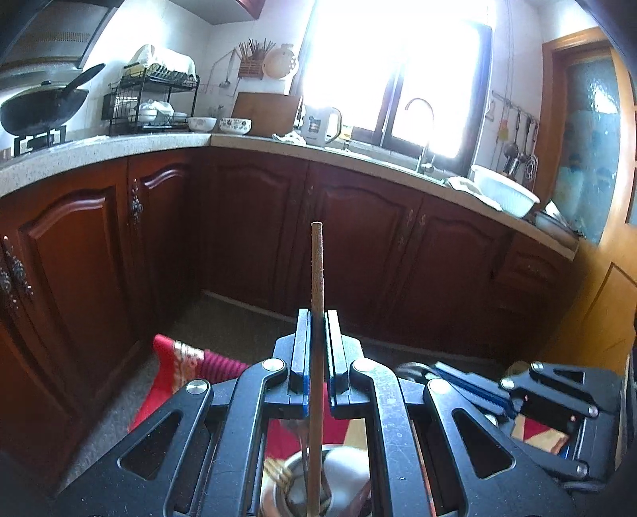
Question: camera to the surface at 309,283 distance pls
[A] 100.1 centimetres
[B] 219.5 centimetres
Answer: A

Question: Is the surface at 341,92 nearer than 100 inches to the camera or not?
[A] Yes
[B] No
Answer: A

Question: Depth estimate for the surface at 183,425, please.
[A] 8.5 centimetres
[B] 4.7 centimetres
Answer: B

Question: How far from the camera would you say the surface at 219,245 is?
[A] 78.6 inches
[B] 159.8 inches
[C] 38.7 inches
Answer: C

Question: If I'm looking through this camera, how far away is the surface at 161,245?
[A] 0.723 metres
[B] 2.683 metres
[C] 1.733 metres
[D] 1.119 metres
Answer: A

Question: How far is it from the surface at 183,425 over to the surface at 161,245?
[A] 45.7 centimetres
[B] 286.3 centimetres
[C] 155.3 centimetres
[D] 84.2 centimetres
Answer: D

